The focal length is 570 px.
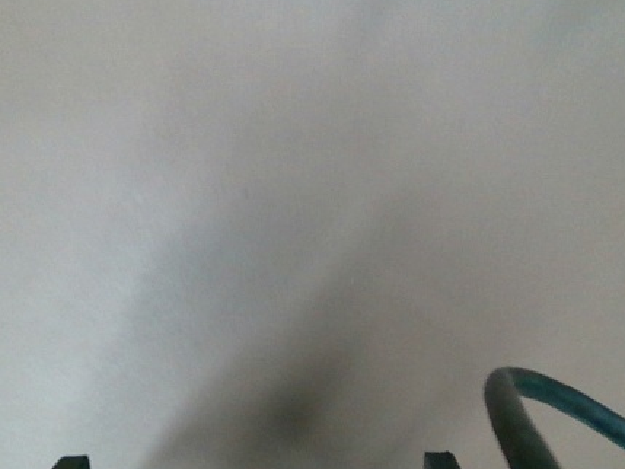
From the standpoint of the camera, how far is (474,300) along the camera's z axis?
0.360 meters

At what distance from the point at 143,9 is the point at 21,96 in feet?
0.282

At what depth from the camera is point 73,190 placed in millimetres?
330

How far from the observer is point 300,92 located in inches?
12.24

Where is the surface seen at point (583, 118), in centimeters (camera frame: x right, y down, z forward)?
(14.9, -6.4, 31.6)

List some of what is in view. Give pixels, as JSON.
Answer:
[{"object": "dark cable", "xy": [619, 430]}]

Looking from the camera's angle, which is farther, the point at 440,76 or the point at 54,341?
the point at 54,341

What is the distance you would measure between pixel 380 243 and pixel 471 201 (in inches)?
2.29

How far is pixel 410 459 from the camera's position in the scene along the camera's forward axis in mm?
411

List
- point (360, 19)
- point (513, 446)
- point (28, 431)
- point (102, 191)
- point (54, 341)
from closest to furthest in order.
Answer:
point (513, 446), point (360, 19), point (102, 191), point (54, 341), point (28, 431)

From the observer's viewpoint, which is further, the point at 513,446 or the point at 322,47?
the point at 322,47

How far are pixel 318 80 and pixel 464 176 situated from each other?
0.328 ft

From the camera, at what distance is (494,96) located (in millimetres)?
312

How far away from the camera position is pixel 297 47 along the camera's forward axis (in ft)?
0.991

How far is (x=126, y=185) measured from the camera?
330 mm

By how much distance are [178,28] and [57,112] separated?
84 millimetres

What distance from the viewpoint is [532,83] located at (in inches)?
12.16

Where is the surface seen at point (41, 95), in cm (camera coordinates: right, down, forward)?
(-15.1, -7.7, 31.0)
